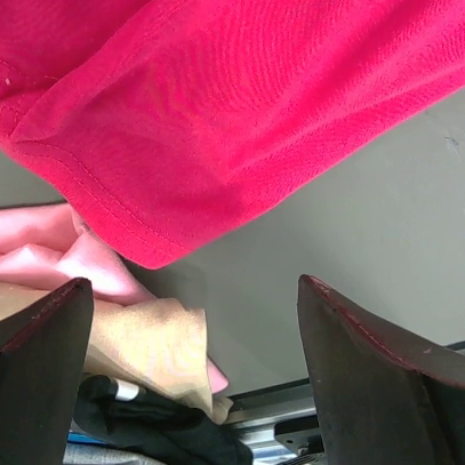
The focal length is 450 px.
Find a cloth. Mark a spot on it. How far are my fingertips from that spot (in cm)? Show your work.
Where the fingertips would meet: pixel (192, 287), depth ≈ 14.9 cm
Cloth: pixel (146, 424), depth ≈ 22.9 cm
Forward = object depth - fingertip depth = 22.9 - 14.9 = 8.0 cm
Right of the fingertips ≈ -2.3 cm
Down from the fingertips ≈ 8.1 cm
Straight-line distance = √(forward² + right² + down²) = √(8.0² + (-2.3)² + 8.1²) = 11.6 cm
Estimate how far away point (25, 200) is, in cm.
22.3
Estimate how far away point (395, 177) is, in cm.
18.3
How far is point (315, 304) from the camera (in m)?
0.124
